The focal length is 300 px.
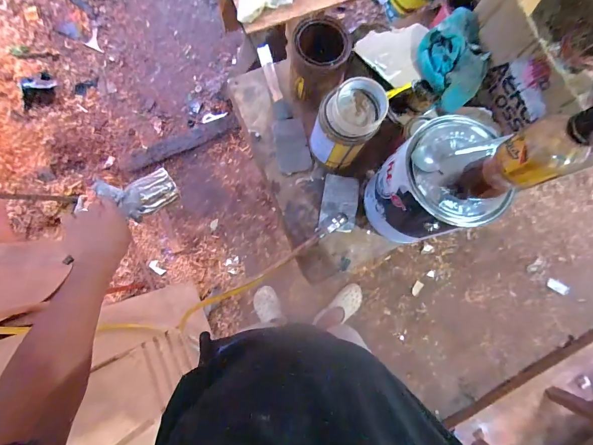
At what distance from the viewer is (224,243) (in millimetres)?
1296

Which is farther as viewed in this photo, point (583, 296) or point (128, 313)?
point (583, 296)

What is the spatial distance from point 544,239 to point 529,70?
3.835 feet

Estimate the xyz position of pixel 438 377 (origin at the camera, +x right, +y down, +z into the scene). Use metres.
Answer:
(0.584, 0.639, 1.237)

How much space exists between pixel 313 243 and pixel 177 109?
1.21 m

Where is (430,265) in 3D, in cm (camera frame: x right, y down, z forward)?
(59.3, 19.0, 132.6)

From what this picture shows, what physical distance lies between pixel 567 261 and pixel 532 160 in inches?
56.53

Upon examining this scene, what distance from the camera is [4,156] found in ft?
4.20

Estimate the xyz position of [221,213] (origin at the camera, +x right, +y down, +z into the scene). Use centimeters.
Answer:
(-32.6, -4.0, 130.2)

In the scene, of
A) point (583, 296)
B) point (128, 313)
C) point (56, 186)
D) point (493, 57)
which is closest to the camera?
point (493, 57)

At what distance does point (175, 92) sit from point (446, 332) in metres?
1.65

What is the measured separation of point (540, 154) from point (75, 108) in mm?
1694

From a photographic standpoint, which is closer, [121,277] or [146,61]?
[121,277]

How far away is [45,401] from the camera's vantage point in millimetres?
303

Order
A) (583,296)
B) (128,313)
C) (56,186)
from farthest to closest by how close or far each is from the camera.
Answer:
(583,296) > (56,186) > (128,313)

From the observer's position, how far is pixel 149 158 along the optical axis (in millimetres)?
1272

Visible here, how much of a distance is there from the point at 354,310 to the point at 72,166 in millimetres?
1389

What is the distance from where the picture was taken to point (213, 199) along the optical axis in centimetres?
131.5

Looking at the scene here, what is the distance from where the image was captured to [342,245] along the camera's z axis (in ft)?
1.96

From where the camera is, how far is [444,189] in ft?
1.38

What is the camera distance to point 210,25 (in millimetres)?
1474

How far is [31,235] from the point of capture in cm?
115.0

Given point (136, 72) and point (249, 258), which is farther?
point (136, 72)
